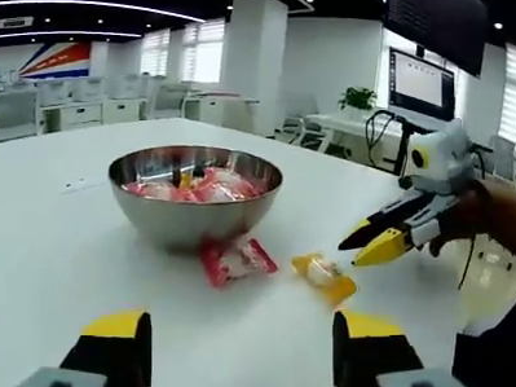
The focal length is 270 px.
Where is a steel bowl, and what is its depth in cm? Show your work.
Pixel: (180, 225)
Edges: (117, 198), (273, 198)
Size in the image = 273 − 117 = 156 px
Real size ≈ 15.0 cm
Distance from the camera = focal length × real size ÷ size in the image = 270 × 15.0 ÷ 156 = 26.0 cm
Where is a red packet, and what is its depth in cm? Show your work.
Pixel: (236, 260)
Edges: (204, 269), (264, 250)
Size in the image = √((264 − 204)² + (269 − 250)²) = 63 px
Real size ≈ 6.8 cm
Distance from the camera = focal length × real size ÷ size in the image = 270 × 6.8 ÷ 63 = 29.1 cm
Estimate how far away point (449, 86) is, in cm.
81.1
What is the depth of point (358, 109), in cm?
266.1
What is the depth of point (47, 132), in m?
1.876
